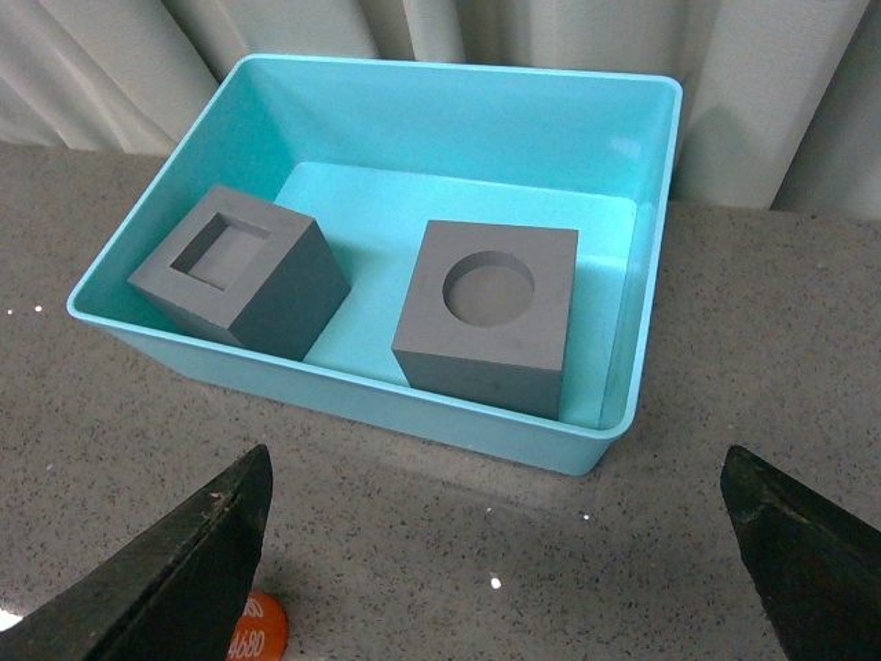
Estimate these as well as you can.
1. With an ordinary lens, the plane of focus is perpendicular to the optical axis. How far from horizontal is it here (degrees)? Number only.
32
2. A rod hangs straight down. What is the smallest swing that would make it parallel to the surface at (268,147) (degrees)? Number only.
4
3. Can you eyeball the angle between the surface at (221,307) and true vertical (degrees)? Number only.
88
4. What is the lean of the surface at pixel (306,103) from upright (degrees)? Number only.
2
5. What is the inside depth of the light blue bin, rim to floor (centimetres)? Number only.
10
